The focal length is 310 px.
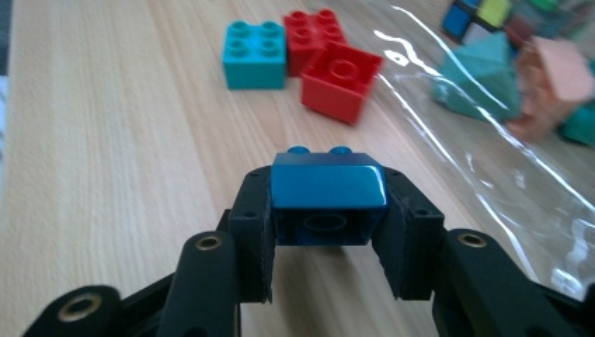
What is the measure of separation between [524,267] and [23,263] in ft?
0.64

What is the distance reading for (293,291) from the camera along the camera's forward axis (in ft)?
0.37

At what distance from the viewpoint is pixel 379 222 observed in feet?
0.29

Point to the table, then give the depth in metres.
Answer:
(105, 141), 0.147 metres

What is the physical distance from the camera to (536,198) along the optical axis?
13.6 centimetres

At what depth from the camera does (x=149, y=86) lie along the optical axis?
0.17 metres

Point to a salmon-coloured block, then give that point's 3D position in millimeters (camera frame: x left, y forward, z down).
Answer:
[553,77], at (-113, 133, -40)

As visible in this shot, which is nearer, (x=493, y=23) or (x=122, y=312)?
(x=122, y=312)

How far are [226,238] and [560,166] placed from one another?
164 mm

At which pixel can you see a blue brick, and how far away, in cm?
[327,181], 8.4 cm

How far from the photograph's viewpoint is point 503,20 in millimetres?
165

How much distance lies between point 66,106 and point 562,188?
0.25 metres

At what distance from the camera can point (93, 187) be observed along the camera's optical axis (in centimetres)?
13.3

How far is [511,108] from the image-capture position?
0.487 feet

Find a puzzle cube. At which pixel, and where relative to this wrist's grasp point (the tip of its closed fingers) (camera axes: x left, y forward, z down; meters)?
(477, 14), offset (-0.096, 0.063, -0.098)

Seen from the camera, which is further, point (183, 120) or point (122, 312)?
point (183, 120)

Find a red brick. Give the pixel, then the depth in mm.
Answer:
[341, 80], 143 mm

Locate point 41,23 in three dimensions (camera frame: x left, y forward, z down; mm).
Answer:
(163, 193, -93)

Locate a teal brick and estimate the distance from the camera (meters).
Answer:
[254, 55], 0.154 meters

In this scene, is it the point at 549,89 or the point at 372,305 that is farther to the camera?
the point at 549,89

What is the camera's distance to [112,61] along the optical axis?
177mm

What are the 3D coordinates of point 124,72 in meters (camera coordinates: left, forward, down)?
(0.098, 0.172, -0.055)

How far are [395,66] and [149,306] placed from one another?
173mm
